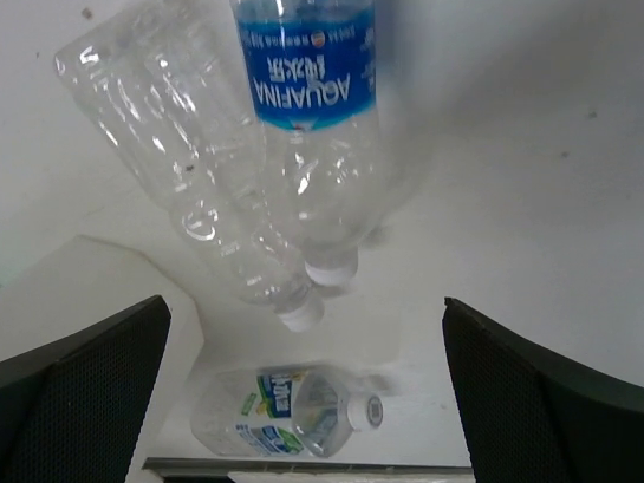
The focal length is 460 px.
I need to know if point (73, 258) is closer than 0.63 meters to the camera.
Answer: Yes
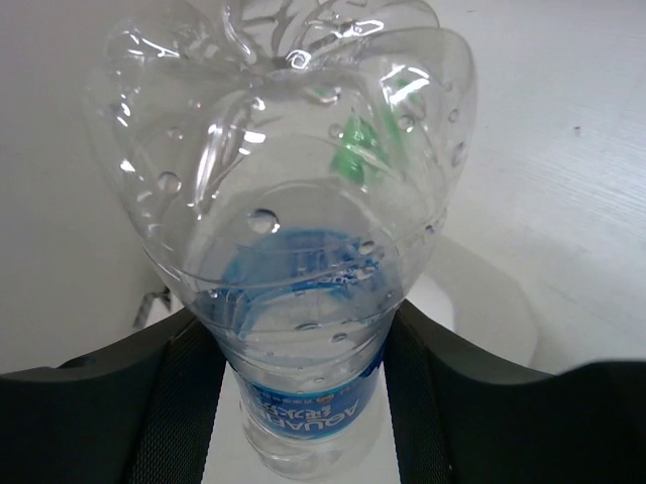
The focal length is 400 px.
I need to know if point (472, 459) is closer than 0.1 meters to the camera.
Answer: Yes
